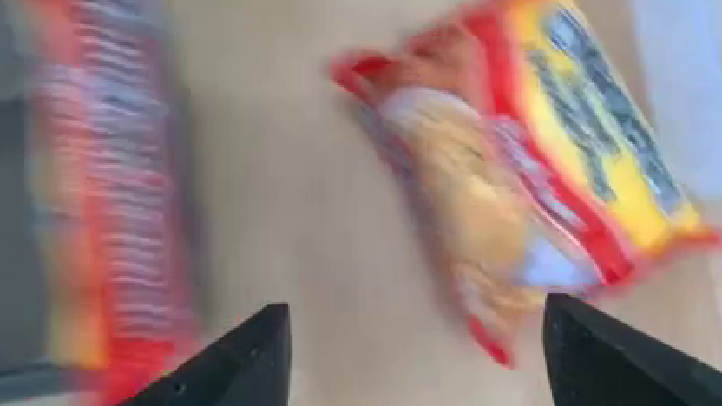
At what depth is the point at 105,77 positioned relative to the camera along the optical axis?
0.157 metres

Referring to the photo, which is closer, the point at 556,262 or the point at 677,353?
the point at 677,353

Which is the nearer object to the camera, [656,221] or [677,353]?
[677,353]

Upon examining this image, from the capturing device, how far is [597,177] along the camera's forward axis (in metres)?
0.226

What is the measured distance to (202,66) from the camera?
0.261 meters

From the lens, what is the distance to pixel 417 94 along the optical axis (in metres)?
0.230

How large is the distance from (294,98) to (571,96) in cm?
11.9

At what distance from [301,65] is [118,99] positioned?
11.8 centimetres

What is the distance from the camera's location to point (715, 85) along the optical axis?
0.275 metres

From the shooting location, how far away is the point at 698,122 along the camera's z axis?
0.270 m

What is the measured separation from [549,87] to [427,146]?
0.189 ft

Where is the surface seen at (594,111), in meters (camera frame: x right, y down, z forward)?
(0.095, -0.037, 0.235)

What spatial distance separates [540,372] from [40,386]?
0.687 ft

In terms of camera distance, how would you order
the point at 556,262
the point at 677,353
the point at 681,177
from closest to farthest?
the point at 677,353 < the point at 556,262 < the point at 681,177

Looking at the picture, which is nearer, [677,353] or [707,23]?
[677,353]

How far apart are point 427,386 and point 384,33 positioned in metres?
0.161

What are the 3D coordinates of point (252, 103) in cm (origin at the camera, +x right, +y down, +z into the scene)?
(-4.9, -4.5, 25.9)

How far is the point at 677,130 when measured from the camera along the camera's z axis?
0.879 ft

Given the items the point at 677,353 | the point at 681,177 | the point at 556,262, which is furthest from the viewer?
the point at 681,177

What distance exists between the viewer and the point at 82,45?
153mm

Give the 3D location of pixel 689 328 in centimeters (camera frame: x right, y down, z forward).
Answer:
(14.7, 5.6, 24.9)

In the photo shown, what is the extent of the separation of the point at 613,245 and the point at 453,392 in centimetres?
8.9

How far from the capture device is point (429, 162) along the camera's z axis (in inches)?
8.81
